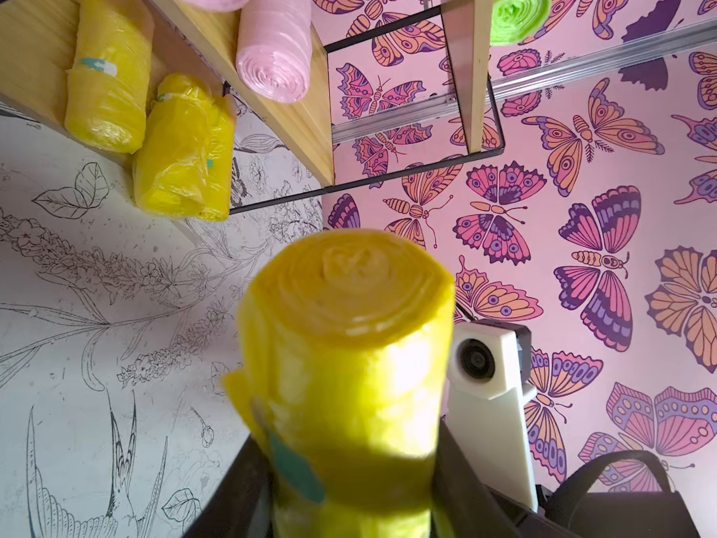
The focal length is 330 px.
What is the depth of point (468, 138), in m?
0.342
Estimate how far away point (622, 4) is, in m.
0.655
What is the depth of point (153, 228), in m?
0.357
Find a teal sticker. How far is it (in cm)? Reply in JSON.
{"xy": [313, 490], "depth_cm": 6.0}
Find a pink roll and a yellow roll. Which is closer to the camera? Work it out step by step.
Pink roll: pixel (274, 48), depth ≈ 22.0 cm
Yellow roll: pixel (358, 416), depth ≈ 5.5 cm
Depths: 5.5 < 22.0
Closer: yellow roll
